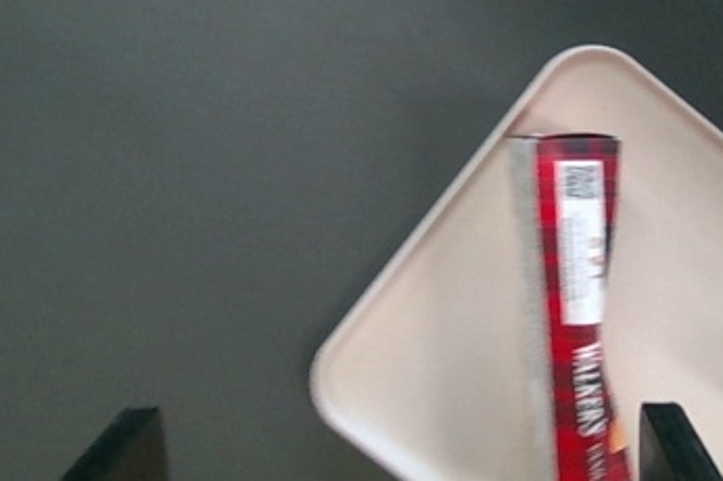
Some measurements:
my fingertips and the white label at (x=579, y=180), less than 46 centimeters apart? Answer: Yep
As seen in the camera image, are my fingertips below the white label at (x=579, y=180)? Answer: Yep
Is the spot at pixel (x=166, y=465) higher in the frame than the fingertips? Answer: Nope
